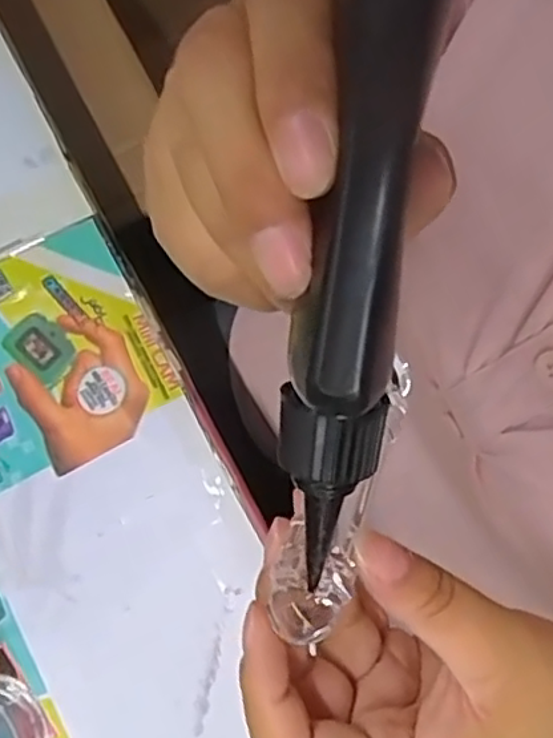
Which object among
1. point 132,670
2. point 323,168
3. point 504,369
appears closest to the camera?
point 323,168

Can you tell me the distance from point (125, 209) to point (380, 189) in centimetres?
50.9

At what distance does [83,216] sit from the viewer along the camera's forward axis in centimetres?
49.7

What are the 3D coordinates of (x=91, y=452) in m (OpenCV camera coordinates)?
(-0.108, 0.051, 0.456)

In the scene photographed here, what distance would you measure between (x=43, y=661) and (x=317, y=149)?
378 mm

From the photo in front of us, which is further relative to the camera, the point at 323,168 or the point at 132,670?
the point at 132,670

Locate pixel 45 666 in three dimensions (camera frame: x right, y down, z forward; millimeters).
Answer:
(-128, 168, 428)

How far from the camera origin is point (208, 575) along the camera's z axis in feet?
1.413

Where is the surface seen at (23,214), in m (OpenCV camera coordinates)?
(-0.156, -0.095, 0.495)

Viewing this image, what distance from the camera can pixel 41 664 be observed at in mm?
428

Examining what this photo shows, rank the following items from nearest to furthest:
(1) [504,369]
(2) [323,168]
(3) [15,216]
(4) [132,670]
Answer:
(2) [323,168] → (1) [504,369] → (4) [132,670] → (3) [15,216]

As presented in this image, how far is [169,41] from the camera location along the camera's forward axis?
914 mm

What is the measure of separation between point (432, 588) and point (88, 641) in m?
0.287

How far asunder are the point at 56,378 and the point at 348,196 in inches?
14.14

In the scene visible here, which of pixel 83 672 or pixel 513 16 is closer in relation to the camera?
pixel 513 16

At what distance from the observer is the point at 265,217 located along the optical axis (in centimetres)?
15.3

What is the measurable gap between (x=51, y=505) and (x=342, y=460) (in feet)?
1.032

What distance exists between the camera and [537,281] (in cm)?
27.2

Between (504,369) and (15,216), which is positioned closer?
(504,369)

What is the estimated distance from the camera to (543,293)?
0.271m

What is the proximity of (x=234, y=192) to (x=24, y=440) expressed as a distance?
34.7 centimetres

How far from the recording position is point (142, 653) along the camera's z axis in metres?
0.423

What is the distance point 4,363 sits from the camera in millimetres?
476
